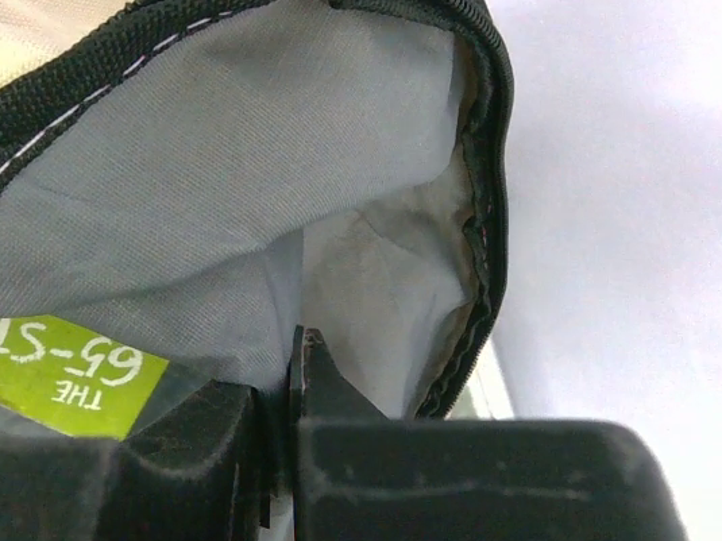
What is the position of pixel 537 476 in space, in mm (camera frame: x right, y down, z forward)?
(10, 11, 33)

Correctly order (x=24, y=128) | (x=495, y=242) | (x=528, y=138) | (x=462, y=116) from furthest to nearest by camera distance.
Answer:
(x=528, y=138) → (x=495, y=242) → (x=462, y=116) → (x=24, y=128)

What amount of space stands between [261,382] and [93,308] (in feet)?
0.112

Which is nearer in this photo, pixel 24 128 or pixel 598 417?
pixel 24 128

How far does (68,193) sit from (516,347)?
1.194 feet

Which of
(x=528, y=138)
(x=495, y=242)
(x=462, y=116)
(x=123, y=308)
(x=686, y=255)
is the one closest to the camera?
(x=123, y=308)

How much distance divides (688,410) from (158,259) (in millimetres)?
315

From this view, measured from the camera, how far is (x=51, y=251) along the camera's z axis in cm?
9.3

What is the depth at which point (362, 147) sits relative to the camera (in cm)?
11.7

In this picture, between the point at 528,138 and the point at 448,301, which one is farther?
the point at 528,138

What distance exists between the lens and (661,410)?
337 millimetres

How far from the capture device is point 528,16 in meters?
0.320

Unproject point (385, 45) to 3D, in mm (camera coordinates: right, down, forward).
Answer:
(5, -46, 120)

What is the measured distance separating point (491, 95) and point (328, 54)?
5.3cm

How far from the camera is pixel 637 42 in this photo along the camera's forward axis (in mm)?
280

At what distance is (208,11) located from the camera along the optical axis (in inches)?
3.70

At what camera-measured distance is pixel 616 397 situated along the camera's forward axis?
359 mm

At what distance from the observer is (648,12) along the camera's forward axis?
10.70 inches

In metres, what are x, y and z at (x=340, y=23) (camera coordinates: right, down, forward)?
(-0.004, -0.047, 0.112)

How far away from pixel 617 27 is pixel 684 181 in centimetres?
7.9

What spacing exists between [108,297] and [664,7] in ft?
0.885

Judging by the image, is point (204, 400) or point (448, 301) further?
point (448, 301)

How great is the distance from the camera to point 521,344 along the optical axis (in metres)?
0.409
